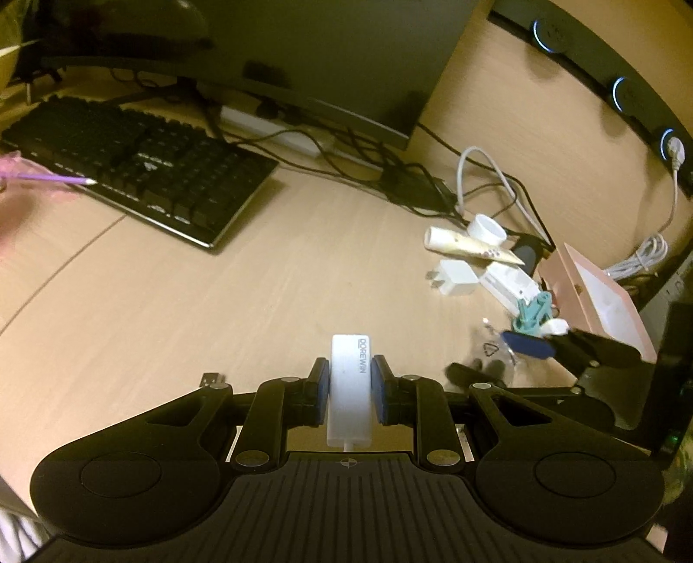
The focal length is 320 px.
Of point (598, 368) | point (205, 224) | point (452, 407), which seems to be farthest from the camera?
point (205, 224)

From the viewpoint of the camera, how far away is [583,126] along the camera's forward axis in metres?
0.354

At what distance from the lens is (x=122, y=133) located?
0.257 m

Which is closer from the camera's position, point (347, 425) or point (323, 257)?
point (347, 425)

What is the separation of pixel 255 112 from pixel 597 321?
553 mm

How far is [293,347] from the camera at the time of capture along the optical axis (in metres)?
0.226

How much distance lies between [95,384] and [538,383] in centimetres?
38.9

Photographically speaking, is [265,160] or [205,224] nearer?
[205,224]

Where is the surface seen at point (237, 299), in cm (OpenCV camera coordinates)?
(-8.3, 1.2, 23.7)

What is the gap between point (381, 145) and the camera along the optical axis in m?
0.472

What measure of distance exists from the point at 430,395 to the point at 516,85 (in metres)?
0.481

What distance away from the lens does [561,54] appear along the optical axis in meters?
0.298

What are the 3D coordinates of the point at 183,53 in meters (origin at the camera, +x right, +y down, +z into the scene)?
(-0.210, -0.301, 0.299)

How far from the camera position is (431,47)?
0.259 metres

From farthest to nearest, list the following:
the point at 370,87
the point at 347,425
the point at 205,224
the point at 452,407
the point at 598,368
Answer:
the point at 370,87
the point at 205,224
the point at 598,368
the point at 347,425
the point at 452,407

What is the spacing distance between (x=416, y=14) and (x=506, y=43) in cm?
18.9

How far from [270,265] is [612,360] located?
11.39 inches

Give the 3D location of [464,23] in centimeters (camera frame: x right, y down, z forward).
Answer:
(12.4, -27.0, 23.2)

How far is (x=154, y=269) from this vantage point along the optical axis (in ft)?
0.743

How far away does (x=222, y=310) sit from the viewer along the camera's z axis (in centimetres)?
22.7

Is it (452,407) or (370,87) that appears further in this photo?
(370,87)

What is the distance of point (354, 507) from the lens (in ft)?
0.153

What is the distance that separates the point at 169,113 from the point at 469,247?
18.76 inches
